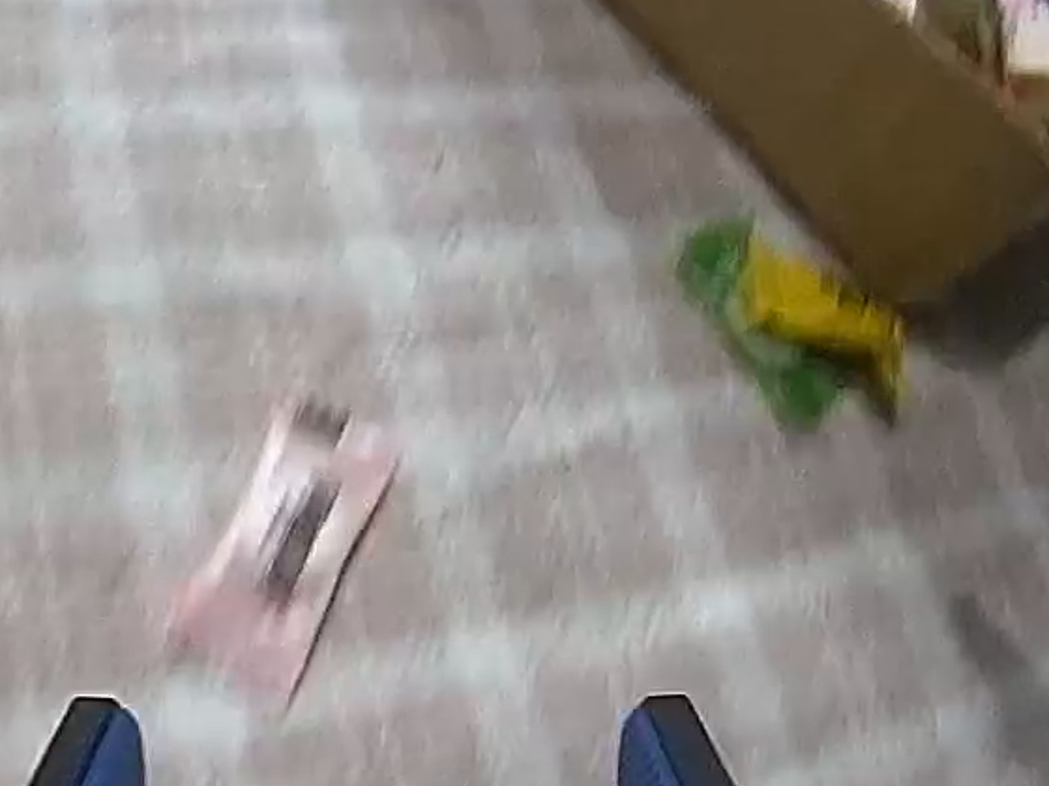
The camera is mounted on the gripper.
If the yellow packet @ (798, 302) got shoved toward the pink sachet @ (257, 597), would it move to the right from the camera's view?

no

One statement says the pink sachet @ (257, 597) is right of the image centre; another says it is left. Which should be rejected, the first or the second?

the first

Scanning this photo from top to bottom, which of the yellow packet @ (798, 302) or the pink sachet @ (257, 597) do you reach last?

the pink sachet

